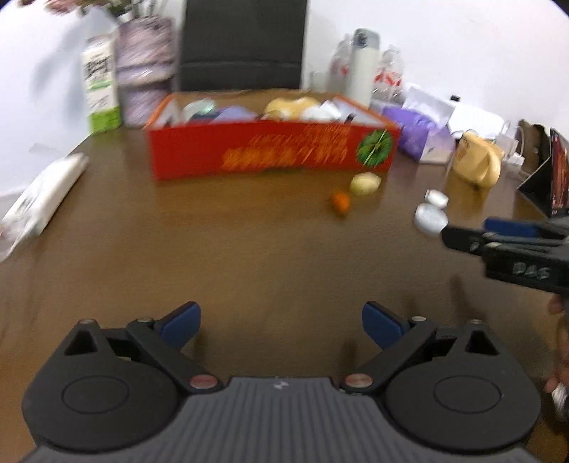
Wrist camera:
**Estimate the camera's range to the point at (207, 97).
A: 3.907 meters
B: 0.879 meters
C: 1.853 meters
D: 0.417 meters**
D: 0.417 meters

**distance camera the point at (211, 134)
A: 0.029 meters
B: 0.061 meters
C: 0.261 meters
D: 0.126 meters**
C: 0.261 meters

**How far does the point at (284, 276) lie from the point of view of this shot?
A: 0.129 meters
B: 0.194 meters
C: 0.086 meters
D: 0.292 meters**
B: 0.194 meters

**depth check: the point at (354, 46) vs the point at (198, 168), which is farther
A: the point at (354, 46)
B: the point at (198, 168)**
A: the point at (354, 46)

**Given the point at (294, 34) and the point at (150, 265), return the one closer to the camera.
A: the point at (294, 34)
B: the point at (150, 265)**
B: the point at (150, 265)

